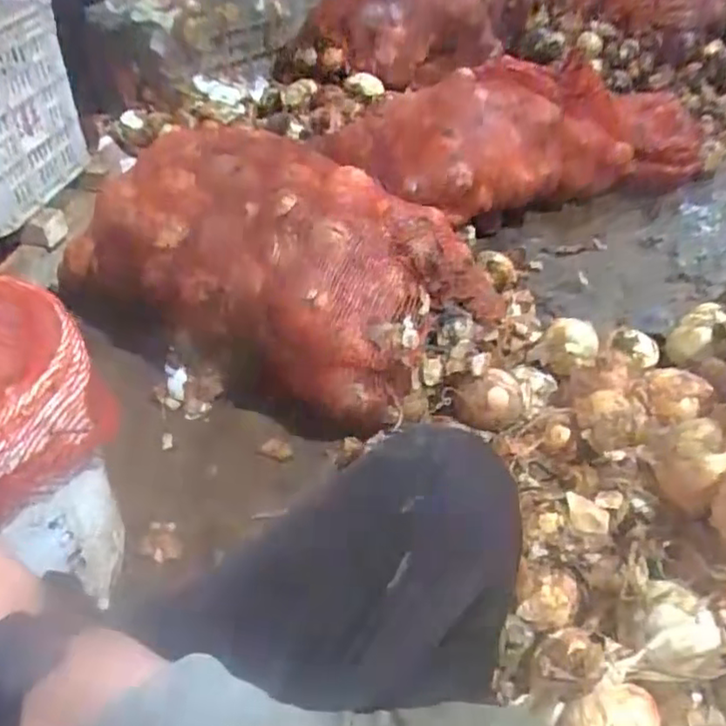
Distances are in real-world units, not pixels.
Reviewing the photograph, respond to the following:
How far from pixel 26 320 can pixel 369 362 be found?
0.426 meters

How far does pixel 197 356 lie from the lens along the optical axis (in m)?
1.034

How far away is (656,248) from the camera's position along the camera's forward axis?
55.62 inches

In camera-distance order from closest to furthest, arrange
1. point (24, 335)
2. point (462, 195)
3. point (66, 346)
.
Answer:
point (66, 346) → point (24, 335) → point (462, 195)

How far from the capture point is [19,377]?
28.48 inches

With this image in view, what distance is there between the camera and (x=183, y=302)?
101.3 cm

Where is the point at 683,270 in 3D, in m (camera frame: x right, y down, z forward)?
(0.634, -0.180, 1.358)

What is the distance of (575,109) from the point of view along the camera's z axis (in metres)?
1.429

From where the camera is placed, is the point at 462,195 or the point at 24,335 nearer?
the point at 24,335

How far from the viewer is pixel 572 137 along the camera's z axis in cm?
130.6

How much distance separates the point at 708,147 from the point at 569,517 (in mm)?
1190

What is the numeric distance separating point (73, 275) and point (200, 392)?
331 mm

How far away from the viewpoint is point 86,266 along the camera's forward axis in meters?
1.138

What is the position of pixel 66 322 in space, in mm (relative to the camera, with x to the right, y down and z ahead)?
(-295, -39, 660)

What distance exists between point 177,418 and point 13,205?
45.4cm

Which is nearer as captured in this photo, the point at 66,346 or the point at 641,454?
the point at 66,346

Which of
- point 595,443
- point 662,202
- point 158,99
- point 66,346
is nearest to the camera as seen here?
point 66,346

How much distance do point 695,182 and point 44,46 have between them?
132.4 centimetres

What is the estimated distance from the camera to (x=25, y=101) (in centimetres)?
112.8

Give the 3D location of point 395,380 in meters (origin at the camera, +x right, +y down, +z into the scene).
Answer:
(0.043, 0.025, 0.921)

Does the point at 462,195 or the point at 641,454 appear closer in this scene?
the point at 641,454

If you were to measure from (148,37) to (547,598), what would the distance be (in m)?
1.496

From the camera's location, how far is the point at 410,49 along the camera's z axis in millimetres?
1860
